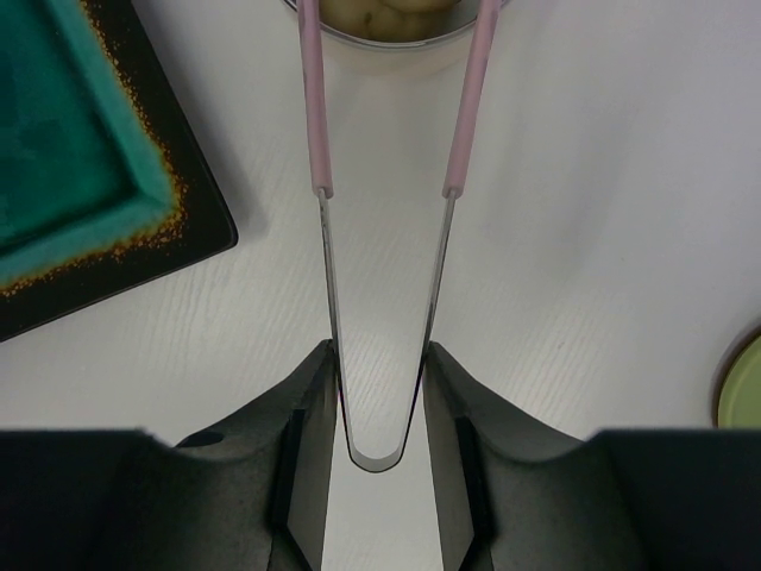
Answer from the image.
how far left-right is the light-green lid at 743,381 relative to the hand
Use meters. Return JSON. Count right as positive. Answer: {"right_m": 0.197}
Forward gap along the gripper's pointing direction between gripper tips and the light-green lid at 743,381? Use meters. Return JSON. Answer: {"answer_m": 0.042}
